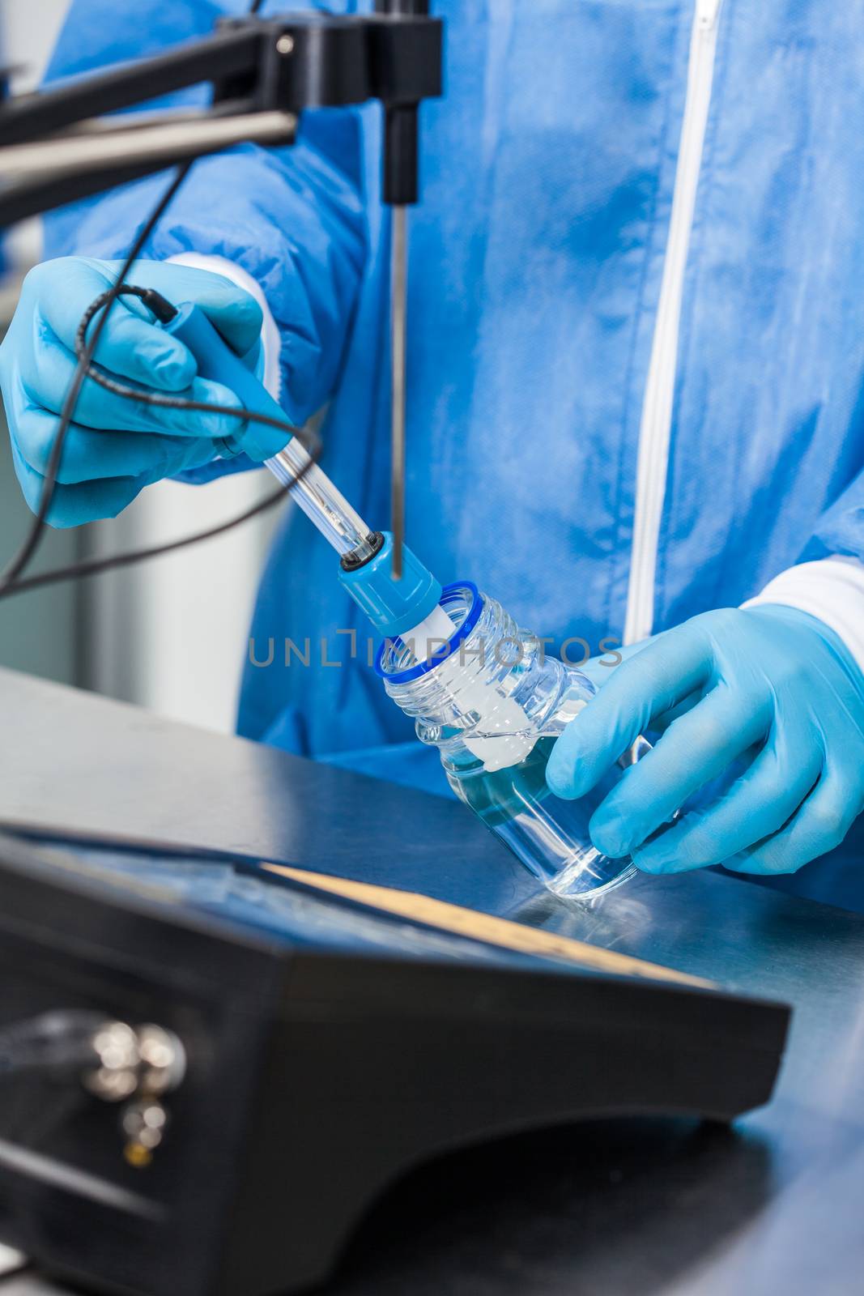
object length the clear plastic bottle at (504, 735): 11.4 cm
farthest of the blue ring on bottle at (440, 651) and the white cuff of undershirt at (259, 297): the white cuff of undershirt
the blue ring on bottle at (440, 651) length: 4.2 cm
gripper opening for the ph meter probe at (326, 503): 1.3 cm
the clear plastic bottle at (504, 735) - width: 5.7 cm
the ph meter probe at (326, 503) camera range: 67.5 cm
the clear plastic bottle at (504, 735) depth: 67.2 cm
